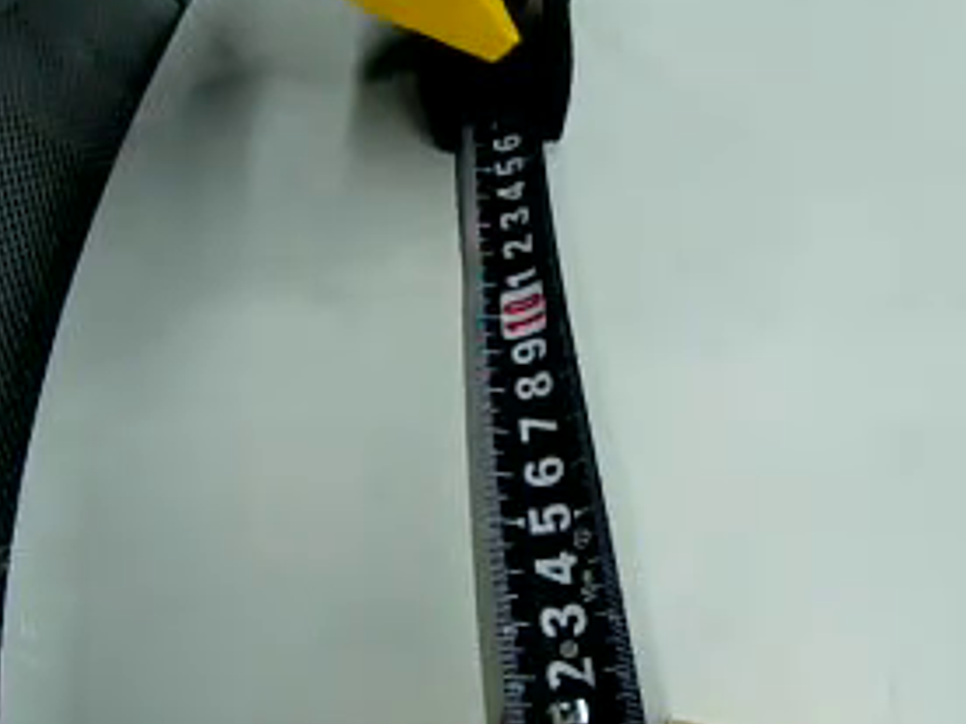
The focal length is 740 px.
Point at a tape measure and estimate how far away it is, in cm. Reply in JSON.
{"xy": [551, 599], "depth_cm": 12.8}
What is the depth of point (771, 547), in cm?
14.2
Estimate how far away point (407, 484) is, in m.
0.153
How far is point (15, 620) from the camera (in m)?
0.137
